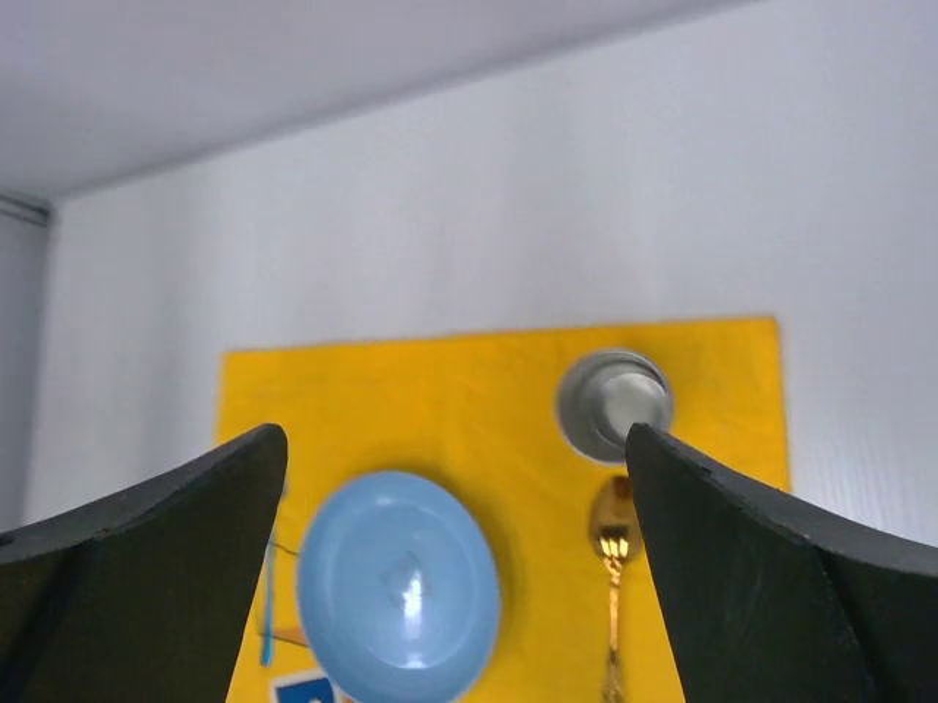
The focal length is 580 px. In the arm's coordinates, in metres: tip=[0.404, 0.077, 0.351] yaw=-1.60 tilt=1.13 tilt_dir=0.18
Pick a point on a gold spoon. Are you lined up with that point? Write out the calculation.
Gold spoon: at (613, 520)
Going straight down, the gripper lands at: (631, 466)
Gap right in the picture ≈ -0.016 m
Gap up in the picture ≈ -0.040 m
Picture right, in the arm's axes = (cos(yaw), sin(yaw)) = (cos(-1.60), sin(-1.60)) = (-0.029, -1.000)
Picture up, in the arm's axes = (-sin(yaw), cos(yaw)) = (1.000, -0.029)
Move = gap right × picture right + gap up × picture up = -0.016 × (-0.029, -1.000) + (-0.040) × (1.000, -0.029) = (-0.040, 0.017) m
Goal = tip + move = (0.404, 0.077) + (-0.040, 0.017) = (0.364, 0.094) m
Length of the move = √((-0.040)² + 0.017²) = 0.043 m
Lined up (within 0.02 m)? 0.043 ≥ 0.02, so no
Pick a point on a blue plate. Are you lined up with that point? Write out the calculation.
Blue plate: at (399, 596)
Going straight down, the gripper lands at: (631, 466)
Gap right in the picture ≈ -0.206 m
Gap up in the picture ≈ -0.111 m
Picture right, in the arm's axes = (cos(yaw), sin(yaw)) = (cos(-1.60), sin(-1.60)) = (-0.029, -1.000)
Picture up, in the arm's axes = (-sin(yaw), cos(yaw)) = (1.000, -0.029)
Move = gap right × picture right + gap up × picture up = -0.206 × (-0.029, -1.000) + (-0.111) × (1.000, -0.029) = (-0.105, 0.209) m
Goal = tip + move = (0.404, 0.077) + (-0.105, 0.209) = (0.299, 0.286) m
Length of the move = √((-0.105)² + 0.209²) = 0.234 m
Lined up (within 0.02 m)? 0.234 ≥ 0.02, so no
